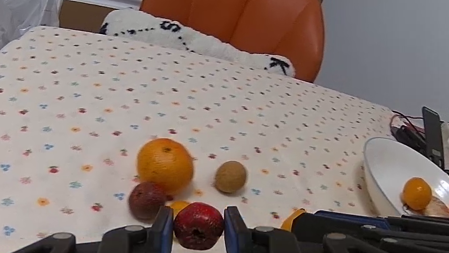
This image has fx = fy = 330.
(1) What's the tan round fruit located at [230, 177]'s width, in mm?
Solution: Roughly 26 millimetres.
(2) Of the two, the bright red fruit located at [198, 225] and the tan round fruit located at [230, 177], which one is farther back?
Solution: I think the tan round fruit.
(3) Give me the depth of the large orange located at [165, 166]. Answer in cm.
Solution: Depth: 22.6 centimetres.
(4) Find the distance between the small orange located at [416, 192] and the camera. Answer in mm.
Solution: Close to 310 millimetres.
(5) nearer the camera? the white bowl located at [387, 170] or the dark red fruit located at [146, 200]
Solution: The dark red fruit is nearer.
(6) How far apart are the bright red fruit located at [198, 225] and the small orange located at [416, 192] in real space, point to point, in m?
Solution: Looks like 0.296 metres.
